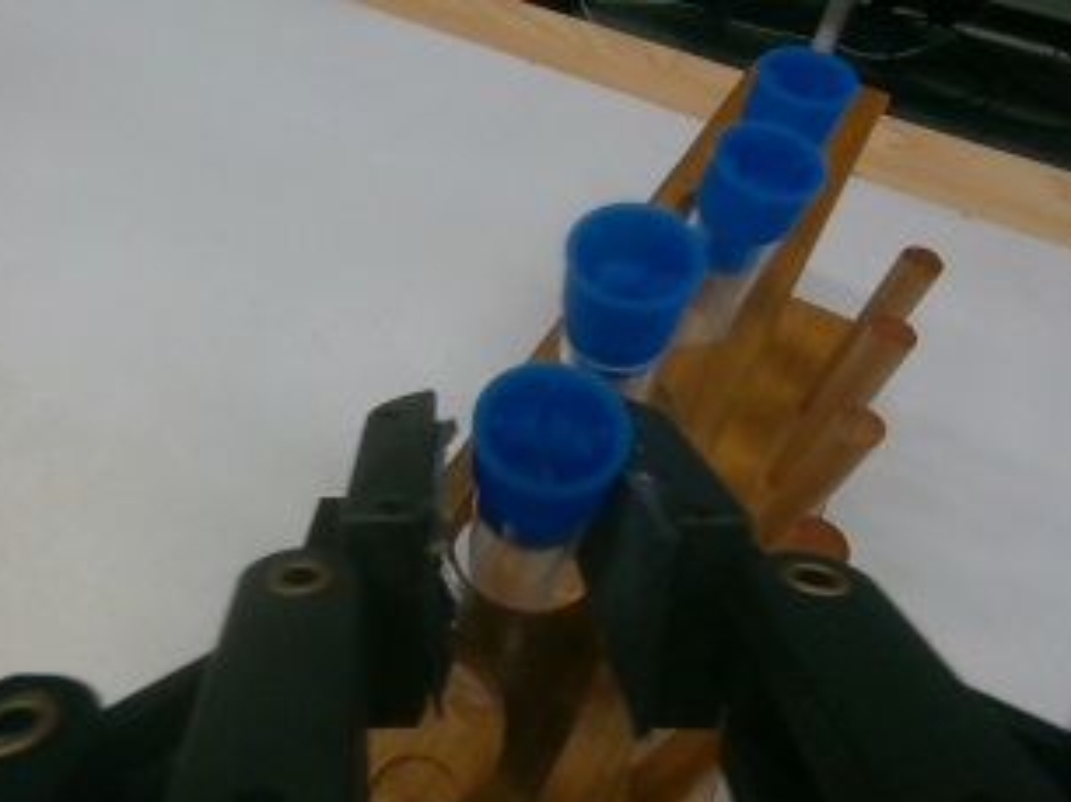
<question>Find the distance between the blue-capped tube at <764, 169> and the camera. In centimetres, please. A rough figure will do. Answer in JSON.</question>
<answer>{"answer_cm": 11}</answer>
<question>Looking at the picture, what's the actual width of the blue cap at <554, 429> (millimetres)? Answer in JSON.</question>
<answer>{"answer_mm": 16}</answer>
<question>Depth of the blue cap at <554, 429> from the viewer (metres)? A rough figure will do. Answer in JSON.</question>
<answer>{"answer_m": 0.08}</answer>
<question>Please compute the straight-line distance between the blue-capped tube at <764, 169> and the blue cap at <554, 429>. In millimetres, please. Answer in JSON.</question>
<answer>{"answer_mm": 61}</answer>
